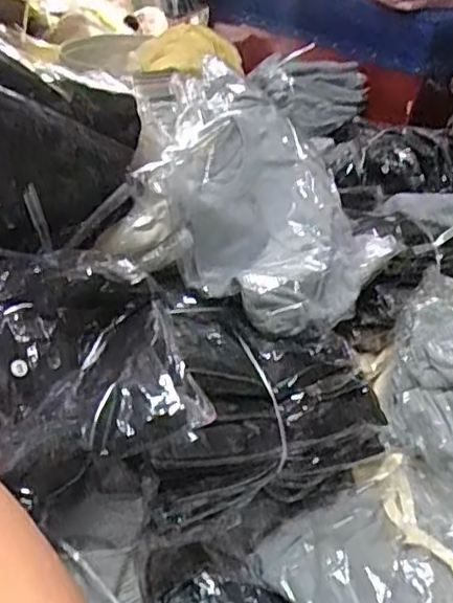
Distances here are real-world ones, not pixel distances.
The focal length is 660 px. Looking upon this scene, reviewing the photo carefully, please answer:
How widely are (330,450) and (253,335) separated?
12.2 cm

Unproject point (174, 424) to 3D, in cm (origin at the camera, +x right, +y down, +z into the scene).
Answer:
(-3.6, 8.6, 46.0)

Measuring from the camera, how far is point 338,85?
1.101 metres

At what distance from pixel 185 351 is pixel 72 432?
11.3 centimetres

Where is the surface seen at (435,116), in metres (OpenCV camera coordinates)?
(0.388, -0.342, 1.203)

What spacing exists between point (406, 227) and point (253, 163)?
224mm

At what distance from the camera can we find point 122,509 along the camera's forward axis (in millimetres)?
498

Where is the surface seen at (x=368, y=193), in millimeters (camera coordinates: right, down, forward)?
(208, -158, 951)

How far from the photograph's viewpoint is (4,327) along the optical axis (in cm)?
51.7

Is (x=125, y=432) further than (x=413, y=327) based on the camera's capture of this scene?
No

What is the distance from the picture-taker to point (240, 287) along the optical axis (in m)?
0.570

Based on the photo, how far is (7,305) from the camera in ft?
1.705

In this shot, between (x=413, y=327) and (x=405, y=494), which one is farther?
(x=413, y=327)

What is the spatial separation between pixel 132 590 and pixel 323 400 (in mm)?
220

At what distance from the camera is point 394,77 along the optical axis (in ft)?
3.674

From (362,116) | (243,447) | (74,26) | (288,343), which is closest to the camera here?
(243,447)

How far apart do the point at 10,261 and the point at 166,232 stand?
18.0 cm

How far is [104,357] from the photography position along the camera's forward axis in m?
0.514

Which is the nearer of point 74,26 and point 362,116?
point 362,116

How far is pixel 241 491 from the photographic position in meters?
0.542

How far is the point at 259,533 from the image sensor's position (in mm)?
623

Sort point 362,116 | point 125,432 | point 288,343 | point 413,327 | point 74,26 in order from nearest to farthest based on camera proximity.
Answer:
1. point 125,432
2. point 288,343
3. point 413,327
4. point 362,116
5. point 74,26

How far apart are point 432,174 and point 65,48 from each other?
0.884 meters
